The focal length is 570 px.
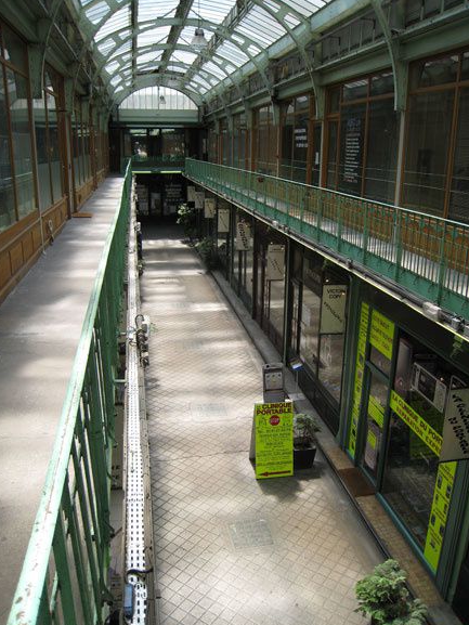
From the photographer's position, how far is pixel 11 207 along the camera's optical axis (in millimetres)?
8417

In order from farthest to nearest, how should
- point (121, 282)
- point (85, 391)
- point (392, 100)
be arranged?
point (392, 100), point (121, 282), point (85, 391)

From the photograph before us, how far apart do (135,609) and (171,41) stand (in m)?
28.1

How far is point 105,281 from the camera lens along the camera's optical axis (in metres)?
4.23

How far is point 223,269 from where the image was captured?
2750cm

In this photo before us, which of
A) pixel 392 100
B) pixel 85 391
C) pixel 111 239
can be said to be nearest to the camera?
pixel 85 391

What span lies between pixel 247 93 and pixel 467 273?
855 inches

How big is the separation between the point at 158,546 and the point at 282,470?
291 cm

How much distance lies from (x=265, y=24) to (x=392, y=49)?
1015 cm

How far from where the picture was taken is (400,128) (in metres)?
10.5

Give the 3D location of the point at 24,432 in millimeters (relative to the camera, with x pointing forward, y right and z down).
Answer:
(3878, -1419, 812)

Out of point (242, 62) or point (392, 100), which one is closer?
point (392, 100)

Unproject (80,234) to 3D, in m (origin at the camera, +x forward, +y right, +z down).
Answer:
(12.57, -3.36, -1.70)

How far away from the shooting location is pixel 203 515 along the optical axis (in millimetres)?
9707

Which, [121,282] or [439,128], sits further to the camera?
[439,128]

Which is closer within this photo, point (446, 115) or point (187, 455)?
point (446, 115)

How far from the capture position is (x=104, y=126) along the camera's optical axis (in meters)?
36.3

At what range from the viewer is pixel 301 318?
1436 cm

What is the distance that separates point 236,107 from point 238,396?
19543 millimetres

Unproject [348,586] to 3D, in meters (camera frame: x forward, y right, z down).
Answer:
(8.22, 1.64, 3.94)

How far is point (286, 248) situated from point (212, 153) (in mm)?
25976

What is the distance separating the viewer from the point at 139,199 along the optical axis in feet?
145

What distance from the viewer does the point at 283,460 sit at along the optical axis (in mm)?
10790
